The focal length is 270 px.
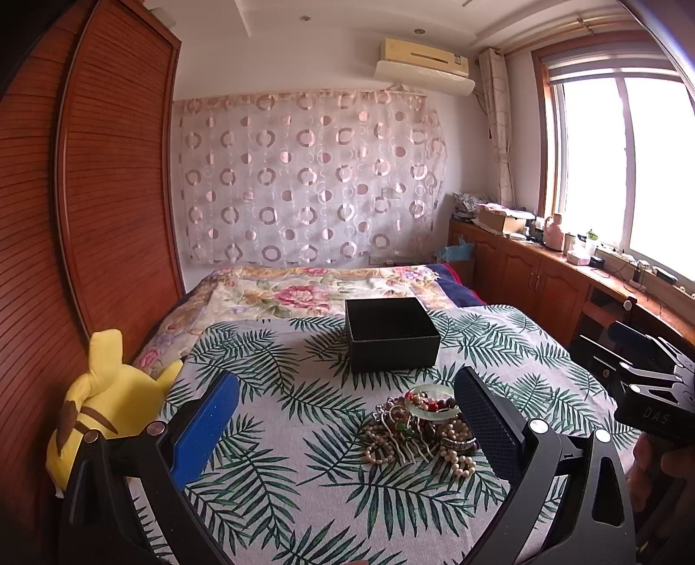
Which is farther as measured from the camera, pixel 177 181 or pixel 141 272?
pixel 177 181

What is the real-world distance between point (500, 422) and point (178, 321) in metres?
1.094

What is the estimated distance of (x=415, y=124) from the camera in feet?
6.142

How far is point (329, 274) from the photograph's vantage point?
5.016ft

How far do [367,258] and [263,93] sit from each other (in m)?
1.708

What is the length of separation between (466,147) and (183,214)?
2.575 metres

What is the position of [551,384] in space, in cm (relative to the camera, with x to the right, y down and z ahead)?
(32.1, 14.0, 31.2)

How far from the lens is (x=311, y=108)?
1731 millimetres

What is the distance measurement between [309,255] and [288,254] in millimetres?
174

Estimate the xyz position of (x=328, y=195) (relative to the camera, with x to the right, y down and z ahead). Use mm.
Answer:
(-153, -809, 2054)

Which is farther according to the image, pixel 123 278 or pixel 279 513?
pixel 123 278

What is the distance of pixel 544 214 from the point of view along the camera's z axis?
156.0 centimetres

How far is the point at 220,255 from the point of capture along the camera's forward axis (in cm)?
209.8

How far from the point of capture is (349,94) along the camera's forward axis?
1.719 meters

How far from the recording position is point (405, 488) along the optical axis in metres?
0.208

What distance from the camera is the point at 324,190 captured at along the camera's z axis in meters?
2.031

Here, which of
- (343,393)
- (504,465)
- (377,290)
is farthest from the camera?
(377,290)
